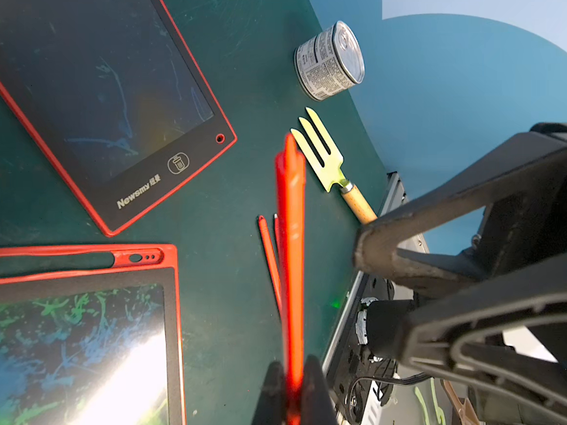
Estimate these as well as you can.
Find a writing tablet and give the pixel.
=> (20,358)
At which pixel can you see a tin can, and how far away, in centimeters?
=> (331,61), 38.2 cm
